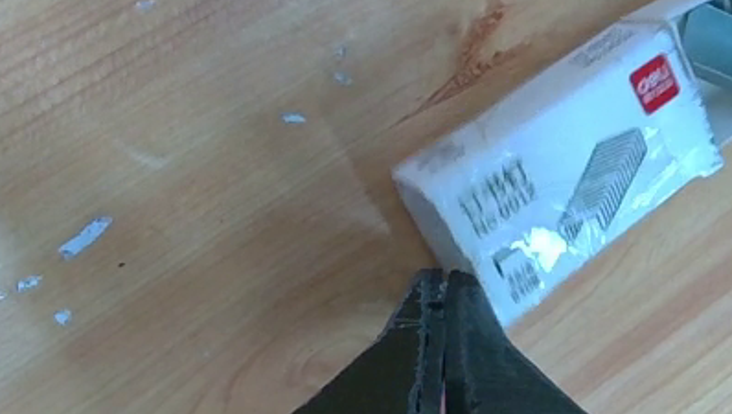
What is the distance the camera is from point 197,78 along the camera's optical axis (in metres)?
0.131

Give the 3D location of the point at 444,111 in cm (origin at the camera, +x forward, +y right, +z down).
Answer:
(14.7, 1.5, -1.8)

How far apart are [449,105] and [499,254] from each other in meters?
0.030

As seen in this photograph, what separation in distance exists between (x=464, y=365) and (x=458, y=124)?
6.1 cm

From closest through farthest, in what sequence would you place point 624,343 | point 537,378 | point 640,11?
point 537,378
point 640,11
point 624,343

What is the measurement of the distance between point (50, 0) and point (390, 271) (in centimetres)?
7.2

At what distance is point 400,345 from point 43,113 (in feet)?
0.213

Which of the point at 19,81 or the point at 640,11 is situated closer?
the point at 19,81

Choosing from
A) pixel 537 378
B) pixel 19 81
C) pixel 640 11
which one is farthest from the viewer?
pixel 640 11

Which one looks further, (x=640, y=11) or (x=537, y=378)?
(x=640, y=11)

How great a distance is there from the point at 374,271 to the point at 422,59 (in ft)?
0.131

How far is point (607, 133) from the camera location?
13.6 cm

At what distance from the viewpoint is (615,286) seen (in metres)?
0.169

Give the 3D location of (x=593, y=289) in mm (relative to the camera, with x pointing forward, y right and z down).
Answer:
(167, 49, 18)

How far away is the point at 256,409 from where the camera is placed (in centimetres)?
14.6

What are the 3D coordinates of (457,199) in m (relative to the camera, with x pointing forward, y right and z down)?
(0.132, 0.016, -0.001)

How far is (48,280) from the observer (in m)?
0.130

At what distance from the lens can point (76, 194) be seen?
12.9cm

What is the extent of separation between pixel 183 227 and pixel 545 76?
69 millimetres

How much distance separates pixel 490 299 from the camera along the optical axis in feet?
0.448

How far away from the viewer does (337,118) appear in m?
0.140

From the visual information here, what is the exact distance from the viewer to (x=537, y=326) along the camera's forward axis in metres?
0.164

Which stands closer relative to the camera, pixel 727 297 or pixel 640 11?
pixel 640 11
